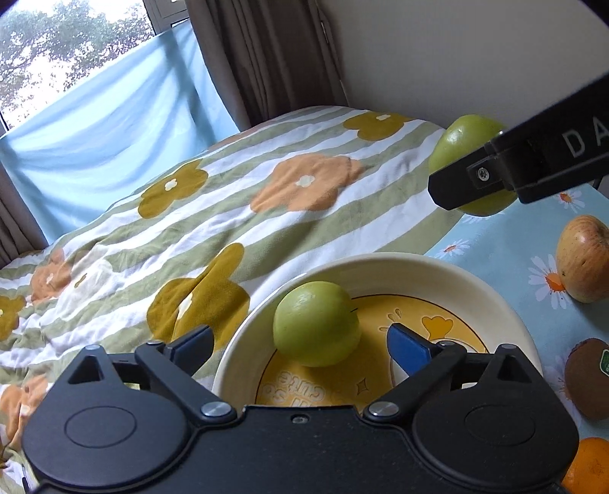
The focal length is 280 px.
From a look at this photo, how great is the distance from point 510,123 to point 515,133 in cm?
86.5

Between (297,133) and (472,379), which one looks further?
(297,133)

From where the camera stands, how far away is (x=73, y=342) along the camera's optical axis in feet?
1.70

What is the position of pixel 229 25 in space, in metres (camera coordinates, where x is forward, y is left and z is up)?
(0.841, 0.295, 0.998)

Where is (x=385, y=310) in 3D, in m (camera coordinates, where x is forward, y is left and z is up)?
(0.196, -0.062, -0.034)

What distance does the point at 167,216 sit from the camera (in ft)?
2.43

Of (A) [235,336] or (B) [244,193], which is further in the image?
(B) [244,193]

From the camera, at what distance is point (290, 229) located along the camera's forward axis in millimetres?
547

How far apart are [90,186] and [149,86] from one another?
541mm

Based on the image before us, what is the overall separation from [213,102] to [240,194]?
76.0 centimetres

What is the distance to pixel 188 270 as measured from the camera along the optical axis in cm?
57.8

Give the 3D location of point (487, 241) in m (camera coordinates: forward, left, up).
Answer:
(0.222, -0.175, 0.021)

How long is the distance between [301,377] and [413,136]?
728mm

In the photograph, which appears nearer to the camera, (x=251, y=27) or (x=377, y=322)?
(x=377, y=322)

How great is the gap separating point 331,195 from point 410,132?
34.1 centimetres

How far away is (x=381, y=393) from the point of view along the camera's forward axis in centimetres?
16.0

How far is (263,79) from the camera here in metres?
1.06

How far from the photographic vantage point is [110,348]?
48.4cm

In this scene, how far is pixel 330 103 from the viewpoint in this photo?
1.22 metres

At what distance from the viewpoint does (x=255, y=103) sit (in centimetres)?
115.0

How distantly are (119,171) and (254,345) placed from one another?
1305mm

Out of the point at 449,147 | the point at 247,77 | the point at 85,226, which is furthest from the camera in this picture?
the point at 247,77

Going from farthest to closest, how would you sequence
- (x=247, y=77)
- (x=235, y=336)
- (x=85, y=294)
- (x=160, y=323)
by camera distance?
(x=247, y=77)
(x=85, y=294)
(x=160, y=323)
(x=235, y=336)
